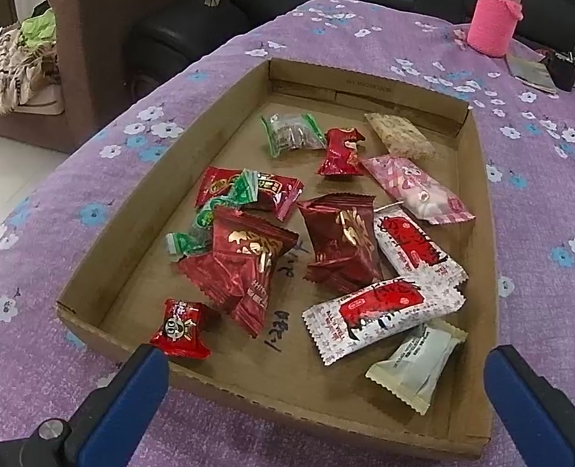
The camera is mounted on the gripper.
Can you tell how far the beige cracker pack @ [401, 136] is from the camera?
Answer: I'd say 10.9 in.
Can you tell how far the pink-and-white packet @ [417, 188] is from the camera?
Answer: I'd say 9.5 in.
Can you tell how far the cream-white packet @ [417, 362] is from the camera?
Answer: I'd say 6.5 in.
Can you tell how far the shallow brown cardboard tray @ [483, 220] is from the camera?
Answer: I'd say 8.6 in.
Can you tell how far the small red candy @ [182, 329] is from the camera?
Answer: I'd say 6.8 in.
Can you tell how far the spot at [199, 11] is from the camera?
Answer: I'd say 50.1 in.
